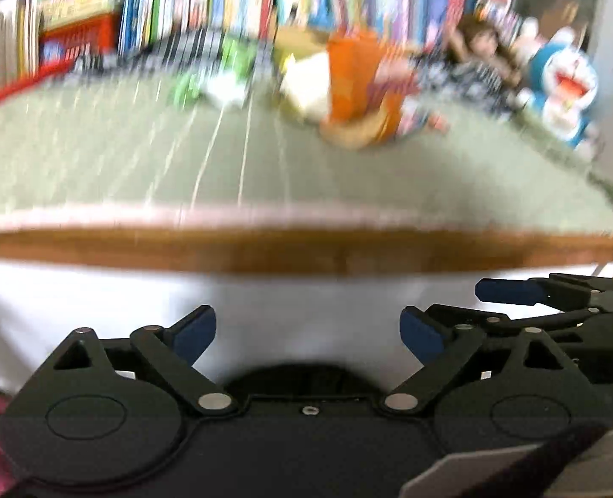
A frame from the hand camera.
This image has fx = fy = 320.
Looking at the dark-haired doll at (482, 53) and the orange packet at (361, 81), the one further back is the dark-haired doll.
The green-clothed table at (98, 168) appears at a camera distance of 21.0 centimeters.
By my estimate, point (480, 84) is 59.3 centimeters from the camera.
The estimated distance from the dark-haired doll at (482, 53) to the orange packet at (361, 81) is 56.0 centimeters.
The nearer to the camera, of point (403, 11) and the black trash bin at (301, 375), is the black trash bin at (301, 375).
The estimated depth of point (181, 134) from the camera is 26.8 centimeters.
The range from the camera to point (138, 55) is 53.9 centimeters.
Seen from the camera, point (192, 280) lies at a depth of 28.4 centimeters.
